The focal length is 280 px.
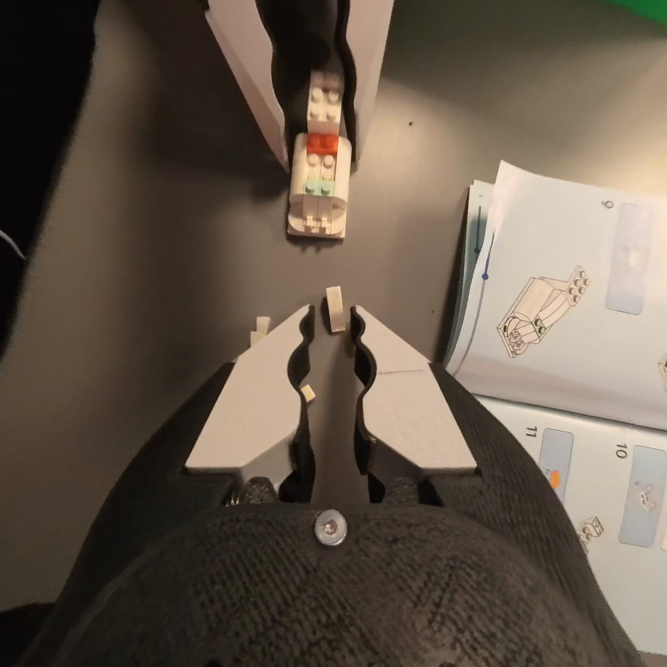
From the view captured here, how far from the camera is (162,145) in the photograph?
160mm

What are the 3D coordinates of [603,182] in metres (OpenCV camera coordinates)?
(0.161, -0.091, 0.168)

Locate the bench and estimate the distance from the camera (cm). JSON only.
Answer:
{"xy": [144, 252], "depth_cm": 15.8}

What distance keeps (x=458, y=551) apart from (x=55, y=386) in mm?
205

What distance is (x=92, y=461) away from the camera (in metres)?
0.154

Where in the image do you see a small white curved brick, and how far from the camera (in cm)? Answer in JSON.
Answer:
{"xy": [334, 309], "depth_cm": 15.7}

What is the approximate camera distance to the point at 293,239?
0.530ft

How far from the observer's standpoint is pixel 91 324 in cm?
15.6

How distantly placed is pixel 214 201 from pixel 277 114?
58mm

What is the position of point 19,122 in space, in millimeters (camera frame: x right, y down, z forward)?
(-146, -98, 130)

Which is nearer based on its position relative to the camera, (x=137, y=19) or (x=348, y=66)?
(x=348, y=66)

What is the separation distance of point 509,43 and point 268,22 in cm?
14.4

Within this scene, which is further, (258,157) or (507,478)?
(258,157)

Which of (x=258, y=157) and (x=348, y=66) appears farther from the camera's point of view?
(x=258, y=157)

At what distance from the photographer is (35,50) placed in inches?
5.05

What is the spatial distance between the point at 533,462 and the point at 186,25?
26.4 centimetres

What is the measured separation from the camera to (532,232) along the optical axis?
140mm

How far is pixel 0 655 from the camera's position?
146 mm

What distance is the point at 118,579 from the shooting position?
46mm
